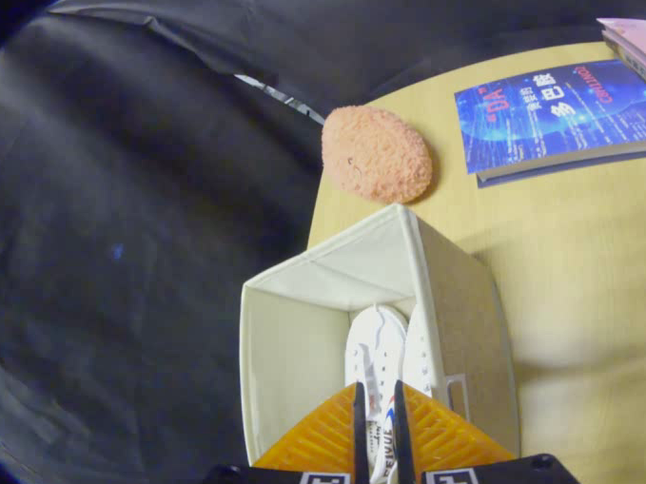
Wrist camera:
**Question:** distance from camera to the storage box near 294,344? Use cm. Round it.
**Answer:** 31 centimeters

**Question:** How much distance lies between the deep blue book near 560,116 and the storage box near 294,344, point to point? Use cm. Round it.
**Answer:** 42 centimeters

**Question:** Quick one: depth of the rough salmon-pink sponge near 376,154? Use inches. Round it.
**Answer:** 15 inches

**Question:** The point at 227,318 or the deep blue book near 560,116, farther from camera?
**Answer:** the point at 227,318

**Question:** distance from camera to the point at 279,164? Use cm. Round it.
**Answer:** 69 centimeters

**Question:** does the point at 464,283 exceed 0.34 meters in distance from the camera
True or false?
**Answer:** false

